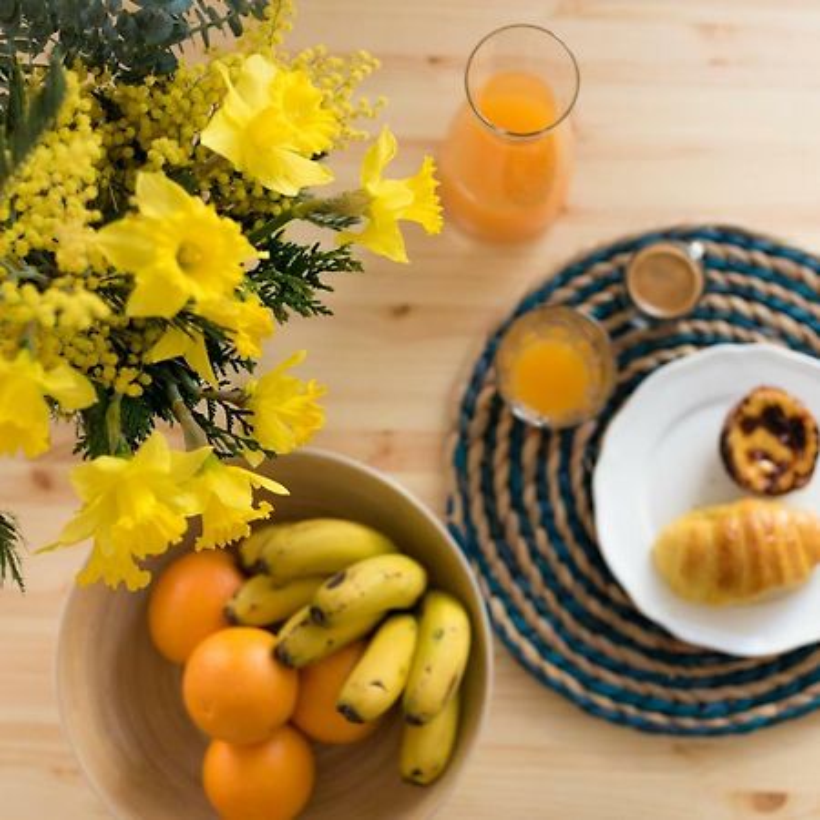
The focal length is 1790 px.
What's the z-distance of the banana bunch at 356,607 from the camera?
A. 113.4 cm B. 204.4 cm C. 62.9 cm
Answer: A. 113.4 cm
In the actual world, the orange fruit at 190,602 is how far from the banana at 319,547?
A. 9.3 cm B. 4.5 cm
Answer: A. 9.3 cm
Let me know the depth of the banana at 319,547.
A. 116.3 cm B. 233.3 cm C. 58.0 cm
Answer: A. 116.3 cm
